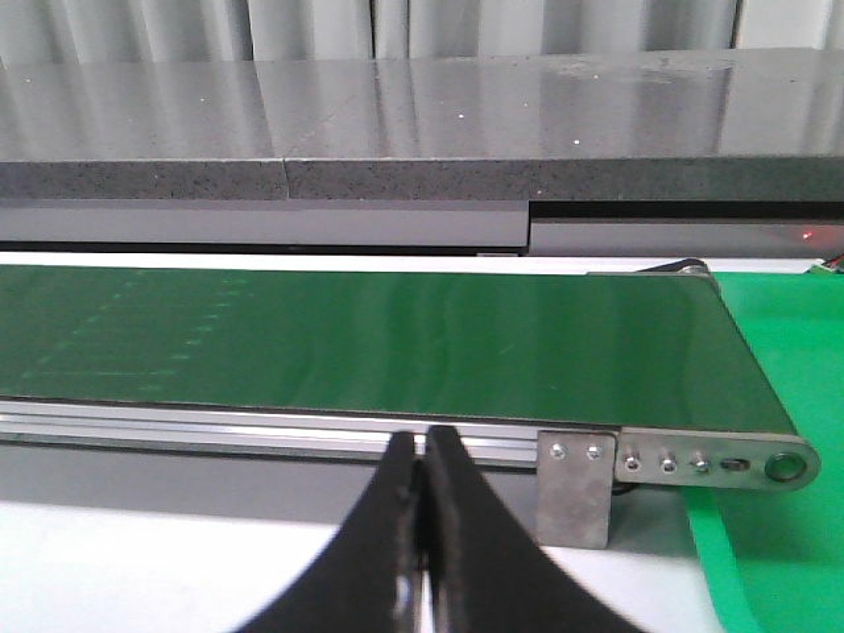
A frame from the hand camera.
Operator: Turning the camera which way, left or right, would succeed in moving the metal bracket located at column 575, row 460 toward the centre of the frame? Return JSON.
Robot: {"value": "right"}
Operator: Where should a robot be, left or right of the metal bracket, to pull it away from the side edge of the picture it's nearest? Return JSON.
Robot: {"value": "left"}
